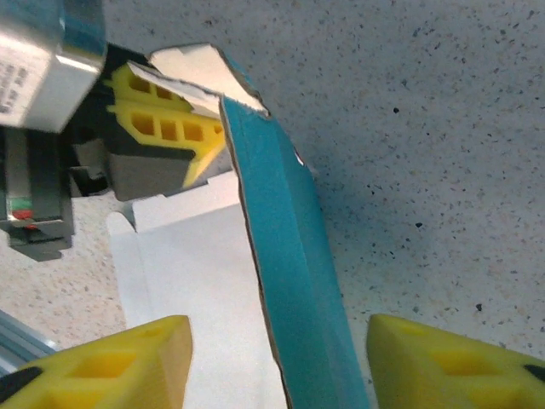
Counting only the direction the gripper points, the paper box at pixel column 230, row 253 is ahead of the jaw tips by 14.2 cm.
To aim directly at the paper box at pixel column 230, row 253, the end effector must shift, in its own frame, down.
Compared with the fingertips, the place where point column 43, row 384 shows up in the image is lower.
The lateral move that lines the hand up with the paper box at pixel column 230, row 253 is 3.5 cm to the left.
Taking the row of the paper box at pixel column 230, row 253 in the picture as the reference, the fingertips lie below it.
